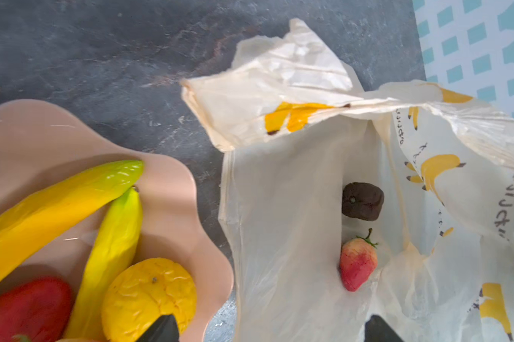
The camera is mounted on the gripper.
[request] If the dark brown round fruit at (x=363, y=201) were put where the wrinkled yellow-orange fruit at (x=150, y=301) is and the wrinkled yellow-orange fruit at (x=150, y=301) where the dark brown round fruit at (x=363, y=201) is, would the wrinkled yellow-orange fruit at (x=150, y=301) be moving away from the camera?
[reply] yes
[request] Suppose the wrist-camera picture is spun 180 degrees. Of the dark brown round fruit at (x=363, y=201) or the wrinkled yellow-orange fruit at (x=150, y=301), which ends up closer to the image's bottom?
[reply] the dark brown round fruit
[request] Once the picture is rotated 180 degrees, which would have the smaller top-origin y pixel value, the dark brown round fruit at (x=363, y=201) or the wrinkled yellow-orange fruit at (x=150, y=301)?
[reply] the wrinkled yellow-orange fruit
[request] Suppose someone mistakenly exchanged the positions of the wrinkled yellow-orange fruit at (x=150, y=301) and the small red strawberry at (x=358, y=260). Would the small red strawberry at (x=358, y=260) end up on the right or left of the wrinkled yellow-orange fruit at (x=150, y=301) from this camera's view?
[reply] left
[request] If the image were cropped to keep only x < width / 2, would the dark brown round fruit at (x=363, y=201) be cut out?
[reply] yes
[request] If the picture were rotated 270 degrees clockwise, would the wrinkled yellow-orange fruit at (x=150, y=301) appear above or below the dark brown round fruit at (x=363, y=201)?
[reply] below
